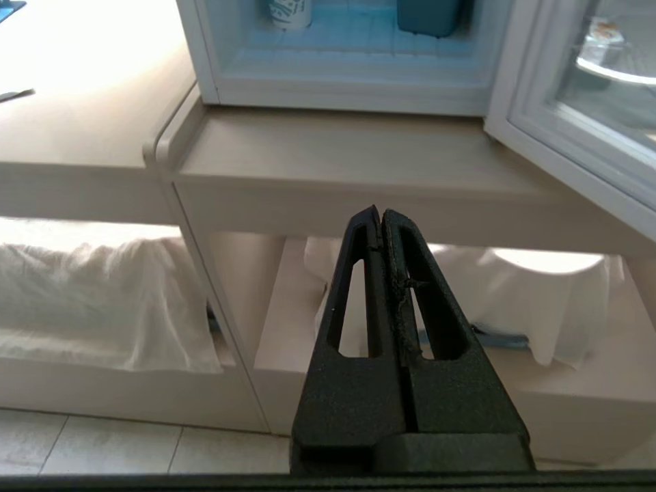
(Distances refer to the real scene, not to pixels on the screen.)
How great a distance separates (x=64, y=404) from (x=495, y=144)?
119.3 cm

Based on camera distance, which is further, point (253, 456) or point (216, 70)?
point (253, 456)

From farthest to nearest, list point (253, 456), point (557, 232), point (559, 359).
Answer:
1. point (253, 456)
2. point (559, 359)
3. point (557, 232)

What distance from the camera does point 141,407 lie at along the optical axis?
1.10 m

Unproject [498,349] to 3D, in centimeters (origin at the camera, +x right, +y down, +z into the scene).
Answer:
(33.4, 20.3, 85.9)

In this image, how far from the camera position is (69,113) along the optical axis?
0.58m

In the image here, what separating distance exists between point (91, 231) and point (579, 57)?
82.2 cm

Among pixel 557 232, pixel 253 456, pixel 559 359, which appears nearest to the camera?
pixel 557 232

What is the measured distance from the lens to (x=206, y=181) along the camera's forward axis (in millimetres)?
495

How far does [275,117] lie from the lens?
551 mm

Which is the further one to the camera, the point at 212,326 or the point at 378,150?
the point at 212,326

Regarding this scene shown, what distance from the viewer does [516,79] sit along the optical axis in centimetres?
42.4

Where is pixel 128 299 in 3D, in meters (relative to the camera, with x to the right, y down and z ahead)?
(-0.380, 0.102, 0.857)

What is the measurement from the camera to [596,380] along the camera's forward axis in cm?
81.2

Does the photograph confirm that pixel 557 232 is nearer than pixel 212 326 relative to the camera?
Yes

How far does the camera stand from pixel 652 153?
375 millimetres

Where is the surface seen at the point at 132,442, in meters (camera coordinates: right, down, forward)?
(-0.509, 0.511, 1.163)

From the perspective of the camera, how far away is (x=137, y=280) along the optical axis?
2.743ft

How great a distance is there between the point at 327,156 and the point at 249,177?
8.9 cm

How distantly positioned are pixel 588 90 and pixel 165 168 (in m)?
0.43

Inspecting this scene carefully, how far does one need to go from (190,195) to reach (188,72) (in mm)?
225

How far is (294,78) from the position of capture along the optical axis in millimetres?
522

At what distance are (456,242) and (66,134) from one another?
490 millimetres
